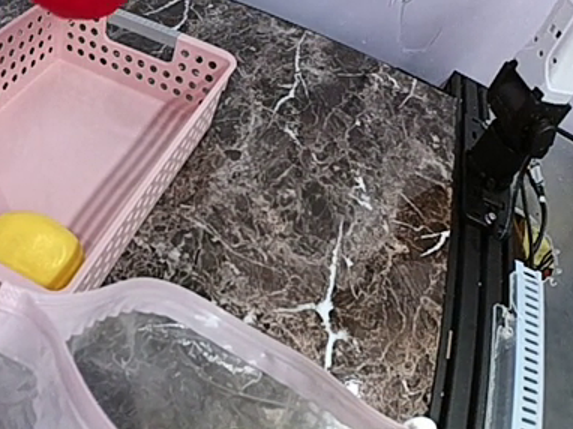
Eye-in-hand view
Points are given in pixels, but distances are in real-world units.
> Could you work out the distance between the point at x=429, y=146 and the point at x=110, y=192?
The distance separating the point at x=429, y=146 and the point at x=110, y=192 is roughly 0.383 m.
> How far into the scene is the point at x=110, y=192, counting from the camera?
The point at x=110, y=192 lies at roughly 0.425 m from the camera.
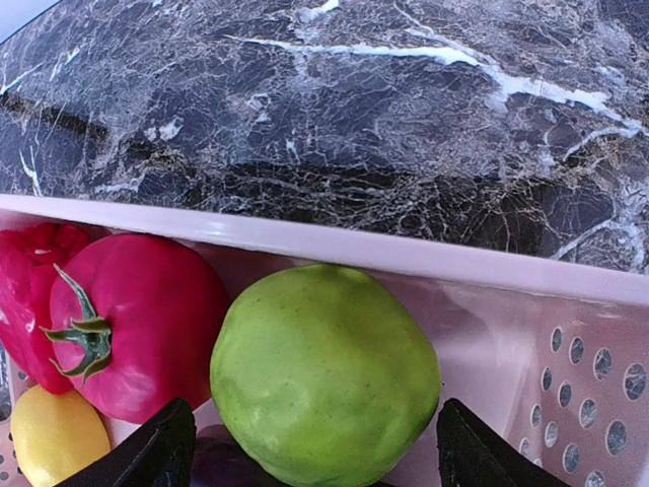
> Could you work out the distance between the point at x=151, y=16 and the point at x=111, y=110?
The distance separating the point at x=151, y=16 and the point at x=111, y=110 is roughly 0.071 m.
> How far into the scene is the point at x=233, y=365, counting from the camera?
The point at x=233, y=365 lies at roughly 0.088 m from the camera.
